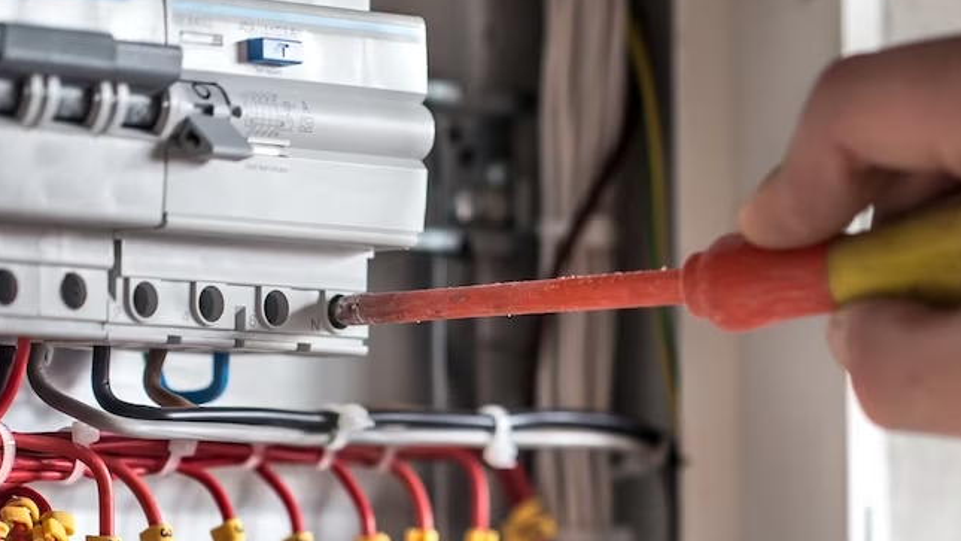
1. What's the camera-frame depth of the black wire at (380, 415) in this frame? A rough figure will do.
34 in
